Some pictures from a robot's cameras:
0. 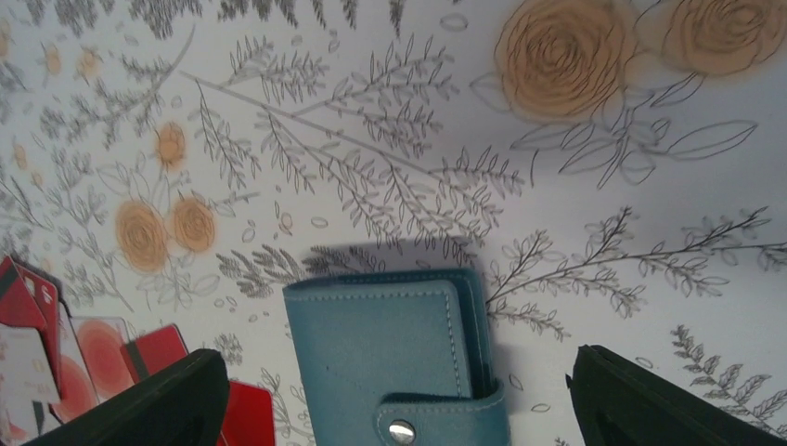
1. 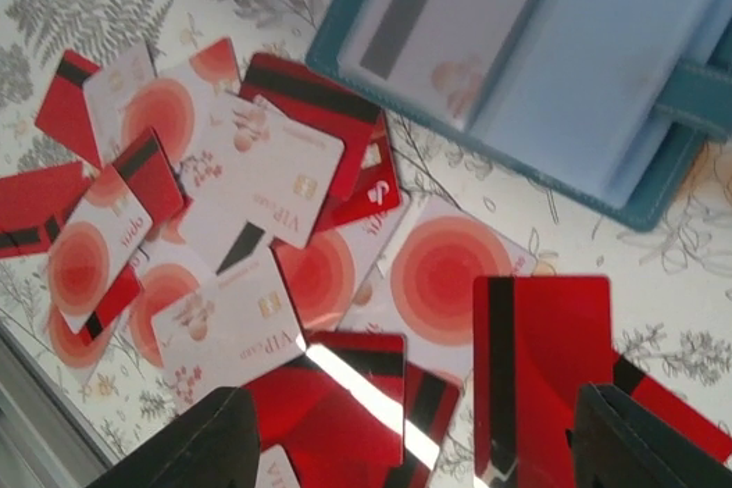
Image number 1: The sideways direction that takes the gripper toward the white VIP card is left.
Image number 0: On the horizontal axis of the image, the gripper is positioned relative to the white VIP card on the right.
